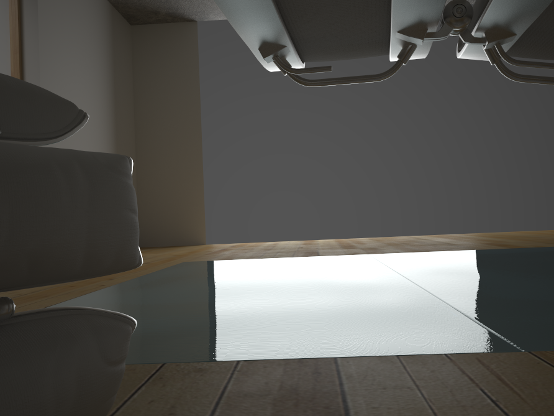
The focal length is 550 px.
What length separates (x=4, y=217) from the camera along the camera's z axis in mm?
414

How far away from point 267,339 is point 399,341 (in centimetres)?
24

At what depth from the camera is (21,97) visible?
0.56 meters

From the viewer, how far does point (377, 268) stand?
2334 millimetres

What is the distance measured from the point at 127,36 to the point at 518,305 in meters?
5.53

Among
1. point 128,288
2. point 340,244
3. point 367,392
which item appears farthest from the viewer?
point 340,244

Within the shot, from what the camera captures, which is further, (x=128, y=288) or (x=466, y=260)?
(x=466, y=260)

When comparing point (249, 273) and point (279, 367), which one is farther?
point (249, 273)

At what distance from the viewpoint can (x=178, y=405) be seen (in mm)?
684

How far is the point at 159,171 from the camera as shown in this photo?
603 cm

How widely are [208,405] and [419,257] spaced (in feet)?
7.57

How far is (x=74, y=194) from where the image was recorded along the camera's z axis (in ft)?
1.55

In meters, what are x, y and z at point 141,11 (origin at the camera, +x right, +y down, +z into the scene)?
(-1.40, -2.03, 5.70)

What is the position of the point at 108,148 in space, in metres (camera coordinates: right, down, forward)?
(-1.60, -0.56, 5.26)

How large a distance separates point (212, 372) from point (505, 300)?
855 millimetres

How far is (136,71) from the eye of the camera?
19.9 ft

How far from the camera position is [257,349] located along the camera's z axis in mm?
964

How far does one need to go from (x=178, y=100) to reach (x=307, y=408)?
5.67 meters

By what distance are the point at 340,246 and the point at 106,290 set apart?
8.47 feet

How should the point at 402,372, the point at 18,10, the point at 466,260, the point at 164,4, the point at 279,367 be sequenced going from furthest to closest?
the point at 164,4 > the point at 18,10 > the point at 466,260 > the point at 279,367 > the point at 402,372

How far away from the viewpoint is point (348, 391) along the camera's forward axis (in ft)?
2.32

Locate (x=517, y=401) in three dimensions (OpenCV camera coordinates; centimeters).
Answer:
(28, 23, 64)

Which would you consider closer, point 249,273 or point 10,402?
point 10,402
